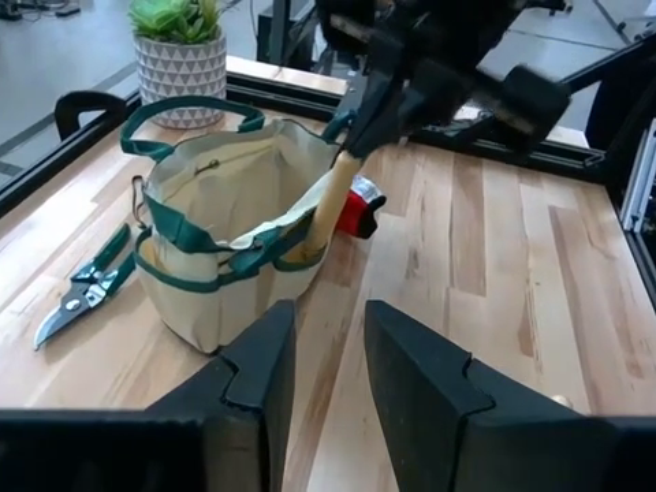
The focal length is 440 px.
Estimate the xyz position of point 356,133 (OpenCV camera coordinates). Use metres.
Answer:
(0.018, -0.077, 0.306)

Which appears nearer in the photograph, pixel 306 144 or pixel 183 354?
pixel 183 354

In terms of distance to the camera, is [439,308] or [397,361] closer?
[397,361]

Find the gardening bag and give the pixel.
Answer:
[226,234]

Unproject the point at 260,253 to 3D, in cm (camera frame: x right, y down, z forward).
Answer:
(-4.9, 0.5, 31.3)

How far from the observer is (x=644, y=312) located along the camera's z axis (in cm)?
51.7

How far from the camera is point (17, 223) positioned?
469 mm

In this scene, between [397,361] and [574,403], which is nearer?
[397,361]

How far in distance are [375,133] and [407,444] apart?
0.250 metres

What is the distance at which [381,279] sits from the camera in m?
0.495

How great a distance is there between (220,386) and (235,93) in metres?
0.758

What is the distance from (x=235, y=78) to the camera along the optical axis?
2.629 feet

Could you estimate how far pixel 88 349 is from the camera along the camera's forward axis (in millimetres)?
374

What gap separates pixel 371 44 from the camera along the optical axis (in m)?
0.306

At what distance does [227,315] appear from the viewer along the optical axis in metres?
0.348

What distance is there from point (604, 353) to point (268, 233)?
37.2 cm

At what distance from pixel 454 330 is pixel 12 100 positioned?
2849 millimetres

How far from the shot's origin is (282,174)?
45.2 centimetres
